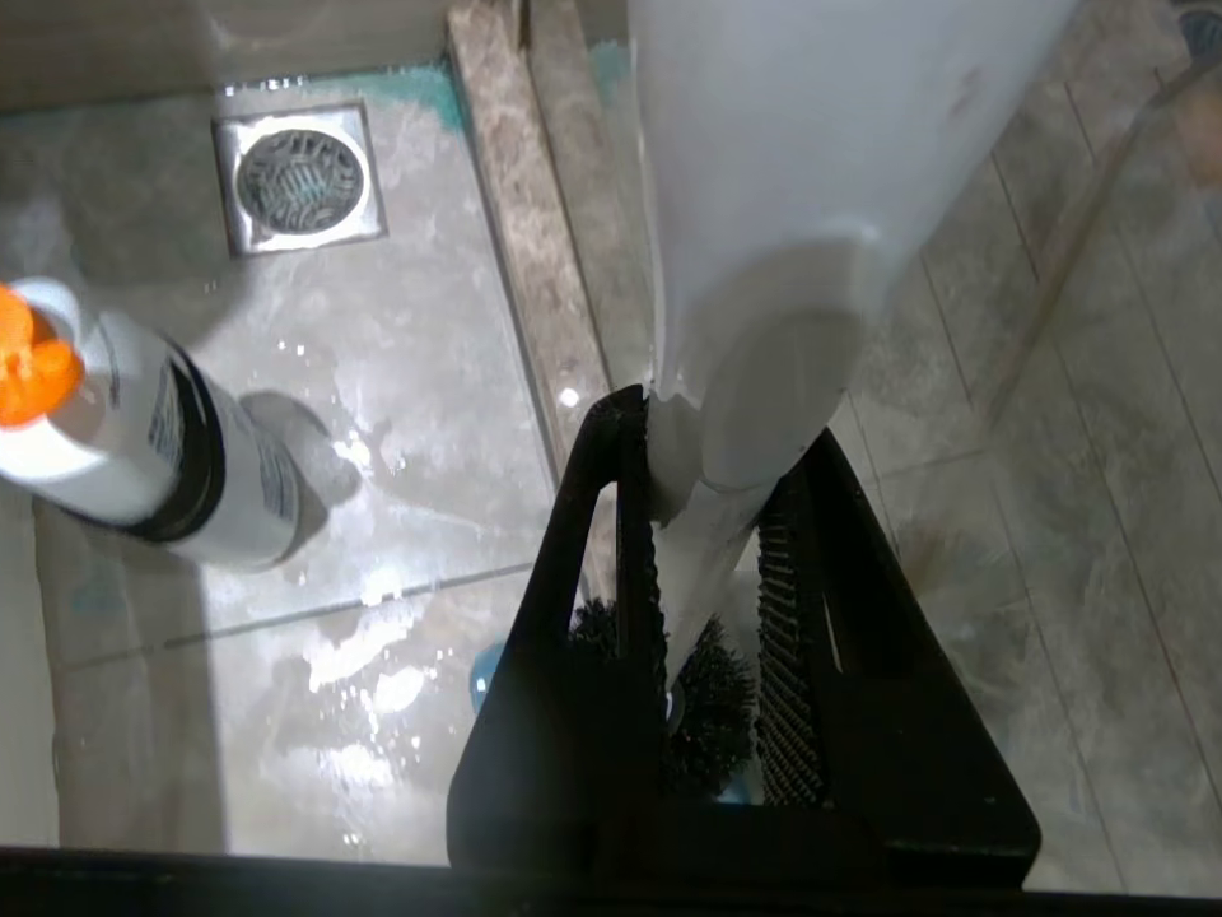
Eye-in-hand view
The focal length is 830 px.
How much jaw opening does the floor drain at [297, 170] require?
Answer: 8.2 centimeters.
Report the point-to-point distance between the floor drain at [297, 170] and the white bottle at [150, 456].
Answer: 31.7 centimeters.
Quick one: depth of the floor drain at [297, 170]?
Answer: 55.2 centimeters.
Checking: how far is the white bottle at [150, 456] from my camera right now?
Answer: 30.4 centimeters.
